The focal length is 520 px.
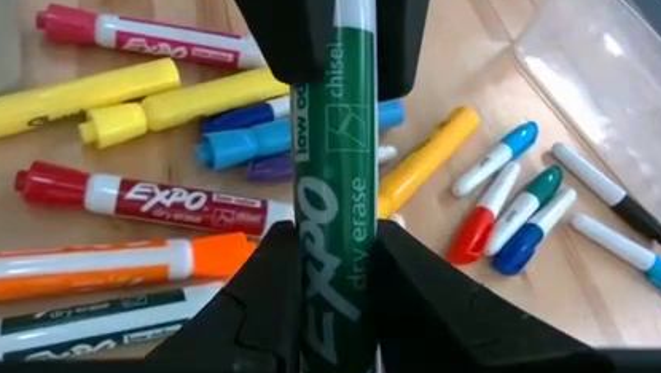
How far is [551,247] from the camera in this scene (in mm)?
305

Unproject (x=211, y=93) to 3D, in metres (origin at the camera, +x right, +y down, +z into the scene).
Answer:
(-0.060, -0.047, 0.255)

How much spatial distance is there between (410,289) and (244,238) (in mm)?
151

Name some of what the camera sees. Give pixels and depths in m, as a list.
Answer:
- green marker [338,118]: 0.093 m

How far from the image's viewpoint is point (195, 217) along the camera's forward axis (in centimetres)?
22.1

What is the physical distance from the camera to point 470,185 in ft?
0.971

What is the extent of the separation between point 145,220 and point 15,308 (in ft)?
0.197

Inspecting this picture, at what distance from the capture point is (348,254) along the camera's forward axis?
9.4 centimetres

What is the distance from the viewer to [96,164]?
0.229m

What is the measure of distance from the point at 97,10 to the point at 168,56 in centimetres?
4.9

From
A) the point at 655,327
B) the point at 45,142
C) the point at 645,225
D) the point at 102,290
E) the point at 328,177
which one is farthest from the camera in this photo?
the point at 645,225

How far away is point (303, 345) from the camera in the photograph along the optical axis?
0.315ft

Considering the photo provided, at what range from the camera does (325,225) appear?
0.307 ft

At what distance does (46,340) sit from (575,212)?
11.26 inches

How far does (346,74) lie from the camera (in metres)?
0.094

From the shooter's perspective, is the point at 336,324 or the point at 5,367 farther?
the point at 336,324

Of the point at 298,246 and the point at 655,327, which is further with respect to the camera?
the point at 655,327

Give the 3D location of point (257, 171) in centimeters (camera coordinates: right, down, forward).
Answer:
(-3.6, -0.8, 25.0)
